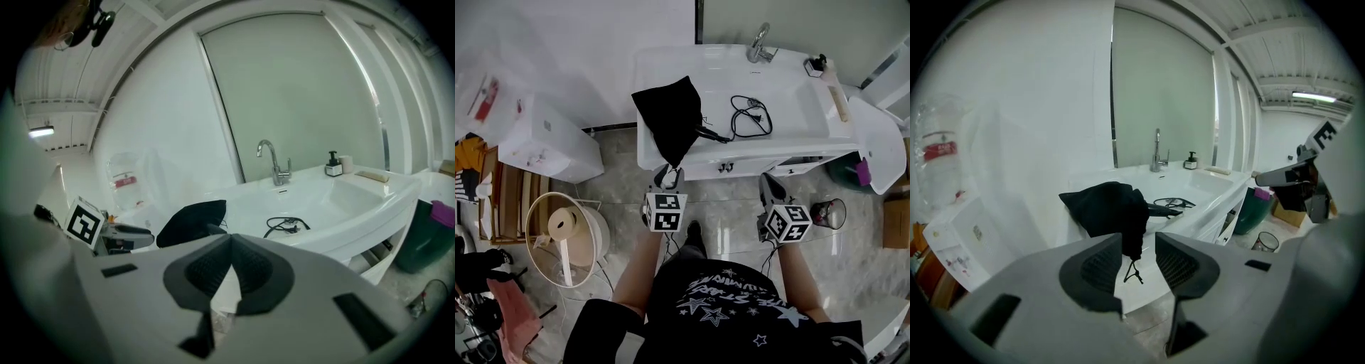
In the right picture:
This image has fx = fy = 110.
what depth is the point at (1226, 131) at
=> 1212 mm
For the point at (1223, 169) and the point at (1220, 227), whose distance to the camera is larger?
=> the point at (1223, 169)
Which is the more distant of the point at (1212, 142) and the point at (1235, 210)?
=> the point at (1212, 142)
